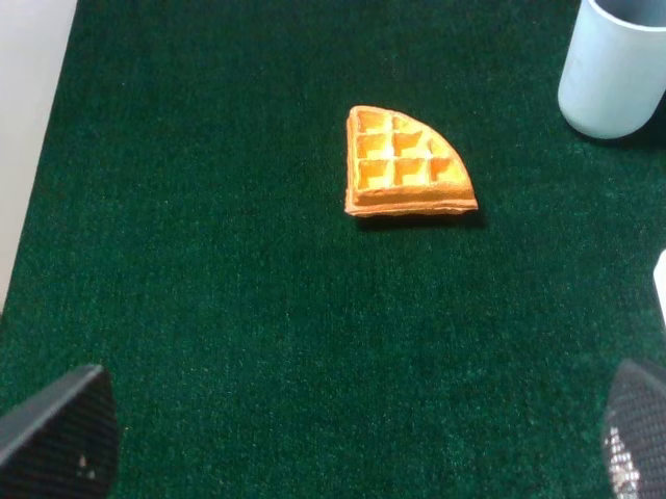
less depth (the point at x=172, y=101 vs the point at x=349, y=334): the point at x=349, y=334
estimated depth of the point at x=318, y=233: 431 mm
deeper object, the point at x=631, y=281 vs the point at x=497, y=64: the point at x=497, y=64
the point at x=444, y=96 distance from lens: 491 mm
sensor-to-point at x=138, y=131 distance: 494 mm
direct distance the point at x=172, y=101–the point at x=444, y=96: 216 mm
